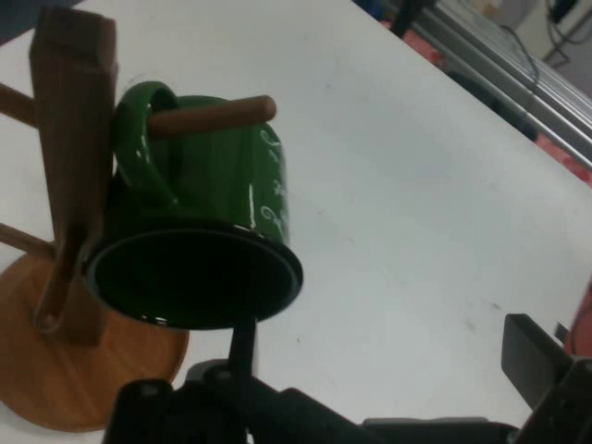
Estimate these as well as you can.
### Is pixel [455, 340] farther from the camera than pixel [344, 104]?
No

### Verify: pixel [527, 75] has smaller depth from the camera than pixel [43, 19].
No

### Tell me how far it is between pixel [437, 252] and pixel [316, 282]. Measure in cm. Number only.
14.0

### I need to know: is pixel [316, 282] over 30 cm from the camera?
Yes

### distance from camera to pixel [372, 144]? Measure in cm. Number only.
61.1

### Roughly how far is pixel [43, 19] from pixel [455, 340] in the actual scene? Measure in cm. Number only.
46.3

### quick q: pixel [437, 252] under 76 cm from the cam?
Yes

